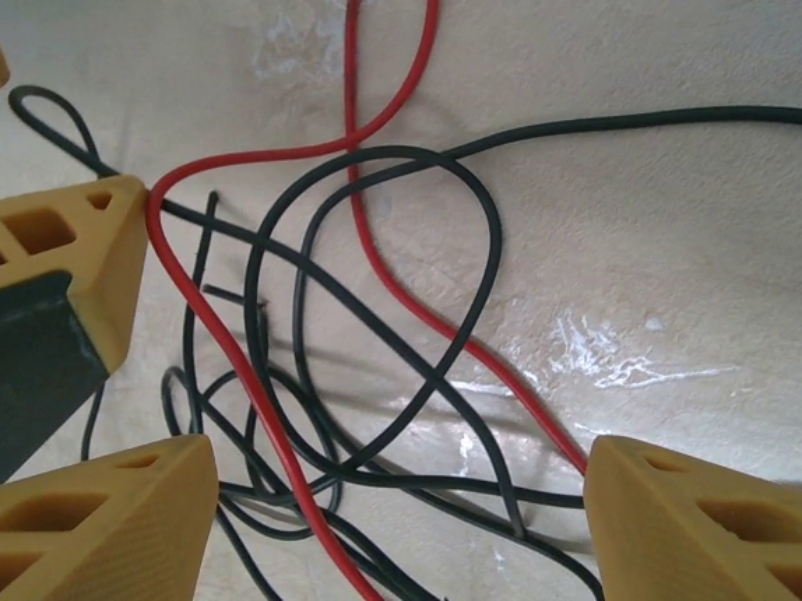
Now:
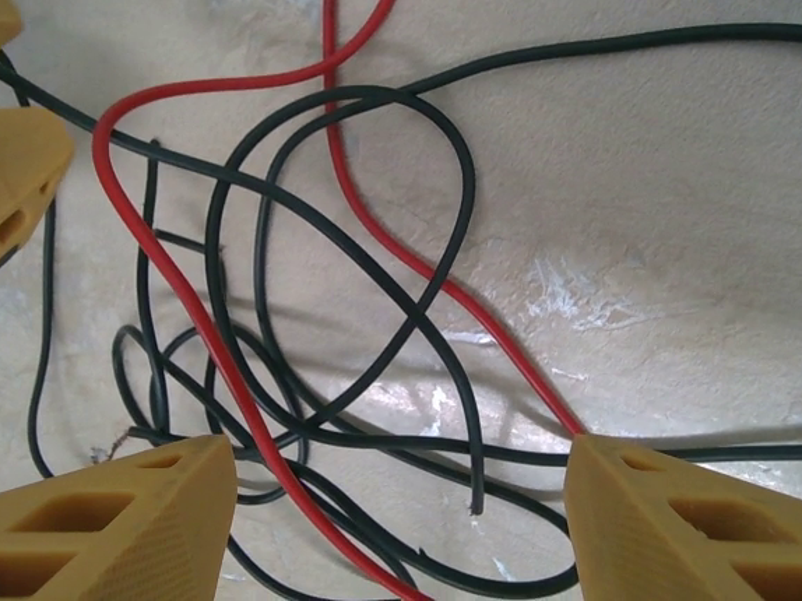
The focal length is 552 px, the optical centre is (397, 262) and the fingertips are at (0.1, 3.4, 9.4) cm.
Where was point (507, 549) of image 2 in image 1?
[532, 596]
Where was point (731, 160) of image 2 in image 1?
[746, 232]
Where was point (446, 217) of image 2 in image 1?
[473, 275]
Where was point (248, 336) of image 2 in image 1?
[286, 379]
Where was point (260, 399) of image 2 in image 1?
[297, 445]
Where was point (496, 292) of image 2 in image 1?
[520, 348]
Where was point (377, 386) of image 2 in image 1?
[409, 432]
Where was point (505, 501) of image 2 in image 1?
[530, 549]
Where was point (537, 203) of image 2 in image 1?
[559, 266]
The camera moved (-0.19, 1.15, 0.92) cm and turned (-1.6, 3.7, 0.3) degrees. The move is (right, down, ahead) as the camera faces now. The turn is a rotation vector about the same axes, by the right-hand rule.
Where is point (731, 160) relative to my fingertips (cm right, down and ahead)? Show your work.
Same point in image 1: (746, 232)
Lens distortion: small
Without the rotation = (746, 232) rotated by (1.6, -3.7, -0.3) degrees = (698, 216)
Parallax in y = 216 − 160 = 56 px
Pixels from centre = 216 − 262 = -46 px
Depth = (focal length × move down − pixels from centre × move ahead) ÷ parallax = (552 × 1.15 − (-46) × 0.92) ÷ 56 = (634.8 − (-42.32)) ÷ 56 = 677.12 ÷ 56 = 12.1 cm
Right of the camera = (x − centre x) × depth ÷ focal length = (731 − 397) × 12.1 ÷ 552 = 7.3 cm
Down from the camera = (y − centre y) × depth ÷ focal length = (160 − 262) × 12.1 ÷ 552 = -2.2 cm
Offset = (right, down, depth) − fingertips = (7.3, -2.2, 12.1) − (0.1, 3.4, 9.4) = (7.2, -5.6, 2.7) cm
Between the fingers? no
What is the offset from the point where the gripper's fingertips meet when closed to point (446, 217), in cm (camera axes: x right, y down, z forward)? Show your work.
Same point in image 1: (473, 275)
Lens distortion: small
Without the rotation = (473, 275) rotated by (1.6, -3.7, -0.3) degrees = (437, 259)
Parallax in y = 259 − 217 = 42 px
Pixels from centre = 259 − 262 = -3 px
Depth = (focal length × move down − pixels from centre × move ahead) ÷ parallax = (552 × 1.15 − (-3) × 0.92) ÷ 42 = (634.8 − (-2.76)) ÷ 42 = 637.56 ÷ 42 = 15.2 cm
Right of the camera = (x − centre x) × depth ÷ focal length = (446 − 397) × 15.2 ÷ 552 = 1.3 cm
Down from the camera = (y − centre y) × depth ÷ focal length = (217 − 262) × 15.2 ÷ 552 = -1.2 cm
Offset = (right, down, depth) − fingertips = (1.3, -1.2, 15.2) − (0.1, 3.4, 9.4) = (1.2, -4.6, 5.8) cm
Between the fingers? no
